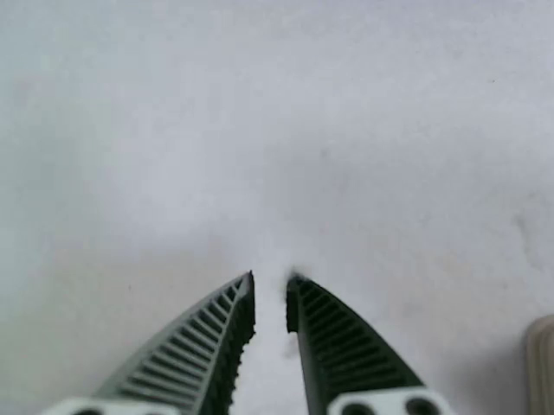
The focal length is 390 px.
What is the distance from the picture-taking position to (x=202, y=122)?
0.184 m

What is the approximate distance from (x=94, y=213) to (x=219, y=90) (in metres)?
0.080

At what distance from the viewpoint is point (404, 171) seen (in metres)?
0.182

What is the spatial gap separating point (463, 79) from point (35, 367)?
22.9cm

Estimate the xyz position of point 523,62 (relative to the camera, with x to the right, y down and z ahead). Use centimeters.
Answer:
(13.1, -7.2, 20.2)

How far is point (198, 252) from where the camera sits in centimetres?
16.6

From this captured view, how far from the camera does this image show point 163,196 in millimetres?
173

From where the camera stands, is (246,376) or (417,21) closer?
(246,376)

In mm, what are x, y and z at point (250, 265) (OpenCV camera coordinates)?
(-7, 27, 166)

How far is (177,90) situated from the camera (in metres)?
0.189

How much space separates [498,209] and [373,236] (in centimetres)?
5.9

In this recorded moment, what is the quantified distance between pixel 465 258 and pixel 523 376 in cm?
5.2

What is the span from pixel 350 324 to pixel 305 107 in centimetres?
11.7

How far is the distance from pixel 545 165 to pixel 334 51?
4.51 inches

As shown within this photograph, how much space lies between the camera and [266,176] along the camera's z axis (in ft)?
0.583

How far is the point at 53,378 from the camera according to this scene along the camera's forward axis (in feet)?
0.493

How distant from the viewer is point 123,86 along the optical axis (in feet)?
0.618

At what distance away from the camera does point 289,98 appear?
0.190 m

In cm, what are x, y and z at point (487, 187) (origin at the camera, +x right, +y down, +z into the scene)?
(10.1, -0.7, 18.2)
